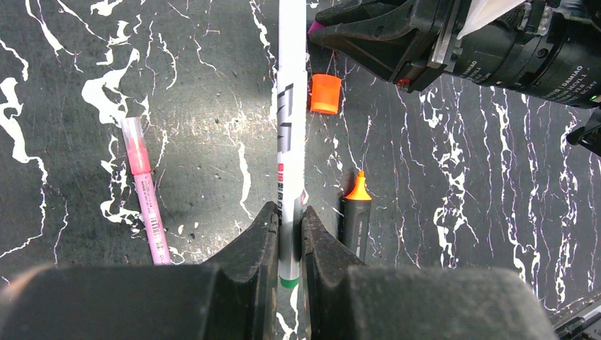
viewer distance to the spot at (x=534, y=88) ... 7.9 in
distance from camera to the spot at (x=433, y=114) ... 13.5 in
depth at the spot at (x=545, y=259) ... 18.0 in
the spot at (x=215, y=252) to the spot at (x=568, y=218) dist ... 21.8 in
viewer distance to the spot at (x=215, y=252) ... 9.6 in
the spot at (x=554, y=299) depth value ... 18.5 in
the spot at (x=339, y=162) vs the spot at (x=568, y=218) closest ... the spot at (x=339, y=162)
